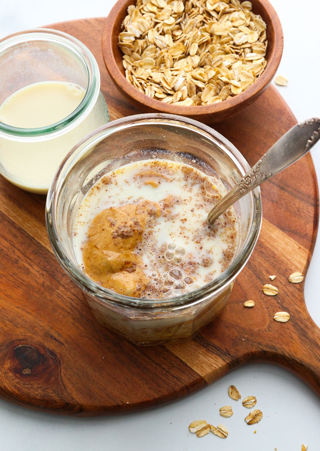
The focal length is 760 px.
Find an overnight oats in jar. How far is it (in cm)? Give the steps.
Position in the image: (151, 226)
Edges: (140, 116), (164, 341)
Size in the image = sqrt((164 - 140)^2 + (341 - 116)^2) = 226 px
Physical size: about 11.5 cm
Distance = focal length * physical size / size in the image = 760 * 11.5 / 226 = 38.7 cm
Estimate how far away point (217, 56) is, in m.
0.46
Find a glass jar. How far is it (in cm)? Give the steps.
Position in the image: (140, 148)
Edges: (142, 116), (162, 343)
Size in the image = sqrt((162 - 142)^2 + (343 - 116)^2) = 228 px
Physical size: about 11.6 cm
Distance = focal length * physical size / size in the image = 760 * 11.6 / 228 = 38.7 cm
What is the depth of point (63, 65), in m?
0.44
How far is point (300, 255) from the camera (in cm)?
42.9
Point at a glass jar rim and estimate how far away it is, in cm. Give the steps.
Position in the image: (136, 300)
Edges: (47, 205), (259, 232)
Size in the image = sqrt((259 - 47)^2 + (232 - 205)^2) = 214 px
Physical size: about 10.0 cm
Distance = focal length * physical size / size in the image = 760 * 10.0 / 214 = 35.5 cm
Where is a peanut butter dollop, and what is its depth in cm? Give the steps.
Position in the image: (119, 247)
Edges: (110, 288), (129, 204)
Size in the image = sqrt((129 - 110)^2 + (288 - 204)^2) = 86 px
Physical size: about 4.3 cm
Distance = focal length * physical size / size in the image = 760 * 4.3 / 86 = 38.0 cm
